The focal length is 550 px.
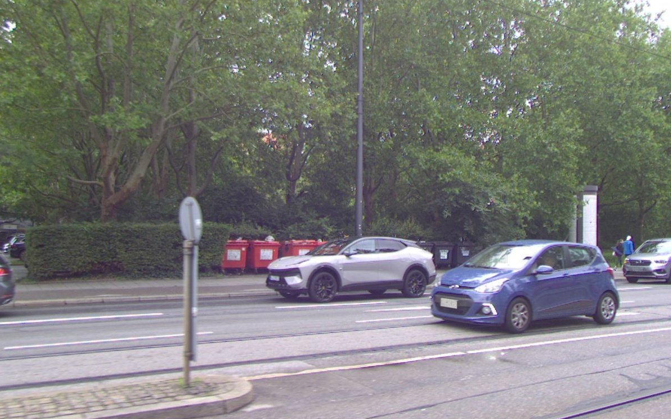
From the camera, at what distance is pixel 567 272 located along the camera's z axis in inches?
389

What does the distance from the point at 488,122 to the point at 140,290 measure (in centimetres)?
2228

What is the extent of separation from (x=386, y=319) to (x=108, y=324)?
4780mm

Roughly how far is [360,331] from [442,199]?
1932 cm

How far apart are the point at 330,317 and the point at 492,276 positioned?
2937 mm

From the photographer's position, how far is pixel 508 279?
9248 millimetres

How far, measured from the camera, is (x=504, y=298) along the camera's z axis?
29.9 feet

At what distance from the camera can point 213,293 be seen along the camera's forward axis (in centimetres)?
1509

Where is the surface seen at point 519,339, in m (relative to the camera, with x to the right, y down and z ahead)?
(2.59, 1.78, 7.95)

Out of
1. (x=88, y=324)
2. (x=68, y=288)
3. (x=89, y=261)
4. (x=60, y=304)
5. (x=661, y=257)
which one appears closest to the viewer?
(x=88, y=324)

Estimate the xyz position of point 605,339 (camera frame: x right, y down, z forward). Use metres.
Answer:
(3.84, 1.79, 8.11)

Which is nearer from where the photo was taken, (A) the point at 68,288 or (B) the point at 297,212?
(A) the point at 68,288

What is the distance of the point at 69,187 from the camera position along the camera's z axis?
55.5 meters

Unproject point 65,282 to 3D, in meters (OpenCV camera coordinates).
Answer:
(-8.05, 2.07, 15.81)

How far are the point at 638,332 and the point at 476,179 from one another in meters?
21.2

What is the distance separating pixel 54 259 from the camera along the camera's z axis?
16934 millimetres

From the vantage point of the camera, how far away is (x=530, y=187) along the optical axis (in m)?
28.4

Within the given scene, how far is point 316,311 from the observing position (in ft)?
36.4

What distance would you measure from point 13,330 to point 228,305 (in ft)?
15.1

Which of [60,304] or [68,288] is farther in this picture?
[68,288]

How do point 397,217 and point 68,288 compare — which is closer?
point 68,288

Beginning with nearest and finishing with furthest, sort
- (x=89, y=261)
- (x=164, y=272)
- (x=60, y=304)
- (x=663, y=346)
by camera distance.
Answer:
(x=663, y=346) → (x=60, y=304) → (x=89, y=261) → (x=164, y=272)

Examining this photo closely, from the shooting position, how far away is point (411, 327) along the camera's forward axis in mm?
8879
